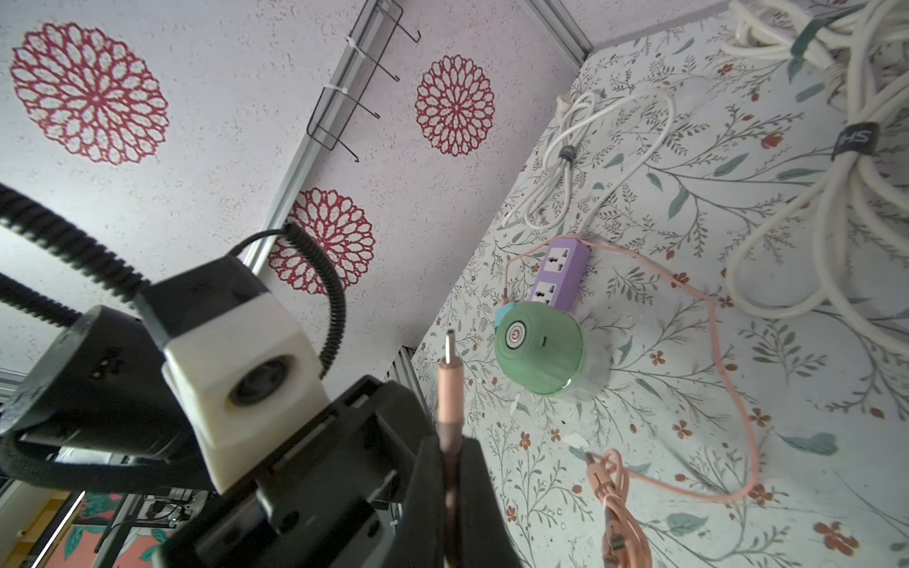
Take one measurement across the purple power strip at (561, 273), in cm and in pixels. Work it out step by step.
Real size: about 5.6 cm
Opposite edges: (541, 266), (581, 280)
Size in the image = sqrt((581 - 541)^2 + (280 - 266)^2) = 42 px
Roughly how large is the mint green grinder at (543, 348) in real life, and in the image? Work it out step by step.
Real size: about 9.7 cm
Opposite edges: (494, 343), (591, 354)
Size in the image = sqrt((591 - 494)^2 + (354 - 343)^2) = 98 px
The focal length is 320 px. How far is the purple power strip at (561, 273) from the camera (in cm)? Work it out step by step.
Distance = focal length * real size / size in the image = 320 * 5.6 / 42 = 42.7 cm
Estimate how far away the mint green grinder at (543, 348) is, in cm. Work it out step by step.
Distance = focal length * real size / size in the image = 320 * 9.7 / 98 = 31.7 cm
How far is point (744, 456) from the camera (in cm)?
24.4
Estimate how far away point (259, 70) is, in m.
0.517
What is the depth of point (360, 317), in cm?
73.4
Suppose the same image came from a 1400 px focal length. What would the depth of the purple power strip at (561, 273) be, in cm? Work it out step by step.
Distance = focal length * real size / size in the image = 1400 * 5.6 / 42 = 186.7 cm
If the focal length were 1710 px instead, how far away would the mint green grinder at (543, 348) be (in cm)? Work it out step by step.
Distance = focal length * real size / size in the image = 1710 * 9.7 / 98 = 169.3 cm
